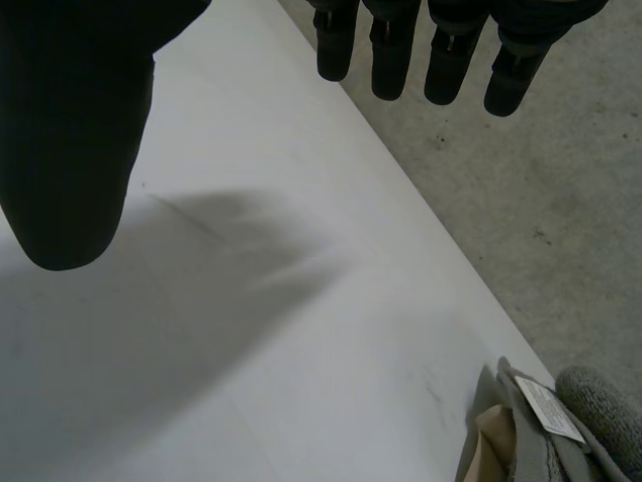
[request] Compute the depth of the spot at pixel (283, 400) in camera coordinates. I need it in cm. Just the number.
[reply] 18.3
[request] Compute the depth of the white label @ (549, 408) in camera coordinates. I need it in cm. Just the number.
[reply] 26.2
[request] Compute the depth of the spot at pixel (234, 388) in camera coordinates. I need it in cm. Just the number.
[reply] 16.7
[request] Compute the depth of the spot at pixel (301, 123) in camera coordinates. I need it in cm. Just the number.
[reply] 41.6
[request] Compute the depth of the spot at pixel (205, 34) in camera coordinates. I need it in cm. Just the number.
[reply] 36.1
